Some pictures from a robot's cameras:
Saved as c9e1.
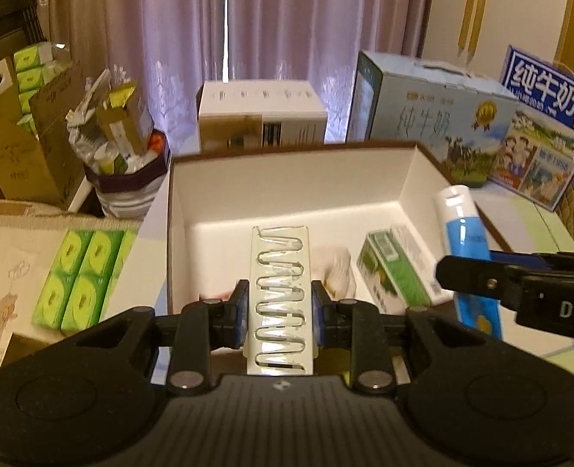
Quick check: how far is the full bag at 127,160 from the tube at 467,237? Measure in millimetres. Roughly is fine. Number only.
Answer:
955
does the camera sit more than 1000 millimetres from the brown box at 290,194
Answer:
no
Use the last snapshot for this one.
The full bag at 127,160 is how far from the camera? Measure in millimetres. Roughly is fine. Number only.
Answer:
880
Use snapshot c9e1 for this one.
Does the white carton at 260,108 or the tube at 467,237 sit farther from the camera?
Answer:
white carton
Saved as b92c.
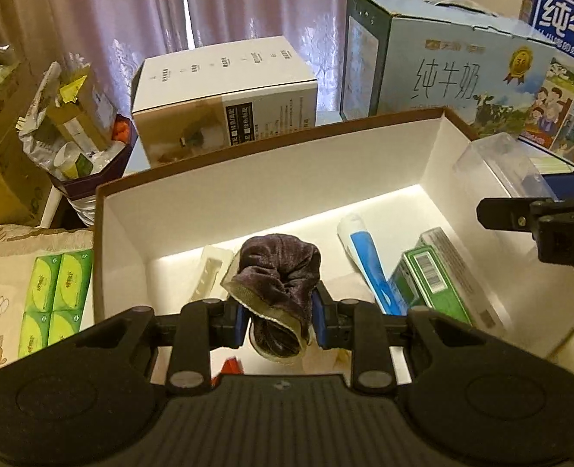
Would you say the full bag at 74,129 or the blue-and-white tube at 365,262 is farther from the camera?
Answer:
full bag
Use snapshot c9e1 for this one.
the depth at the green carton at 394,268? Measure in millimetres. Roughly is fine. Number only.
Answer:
341
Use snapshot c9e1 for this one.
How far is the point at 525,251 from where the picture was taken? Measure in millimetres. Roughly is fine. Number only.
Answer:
443
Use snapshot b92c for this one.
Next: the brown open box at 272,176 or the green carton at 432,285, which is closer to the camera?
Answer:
green carton
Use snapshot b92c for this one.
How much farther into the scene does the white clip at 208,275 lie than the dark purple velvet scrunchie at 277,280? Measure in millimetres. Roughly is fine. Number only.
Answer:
151
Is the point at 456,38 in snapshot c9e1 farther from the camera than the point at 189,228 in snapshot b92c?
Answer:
yes
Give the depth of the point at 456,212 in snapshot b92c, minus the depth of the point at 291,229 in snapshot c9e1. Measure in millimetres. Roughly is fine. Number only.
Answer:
174
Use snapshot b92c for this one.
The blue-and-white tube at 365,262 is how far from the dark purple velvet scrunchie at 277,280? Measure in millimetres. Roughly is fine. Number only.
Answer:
172
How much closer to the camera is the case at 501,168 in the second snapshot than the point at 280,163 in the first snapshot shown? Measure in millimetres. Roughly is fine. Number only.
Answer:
231
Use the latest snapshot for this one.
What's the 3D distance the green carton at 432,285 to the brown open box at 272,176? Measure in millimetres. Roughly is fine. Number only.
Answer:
165
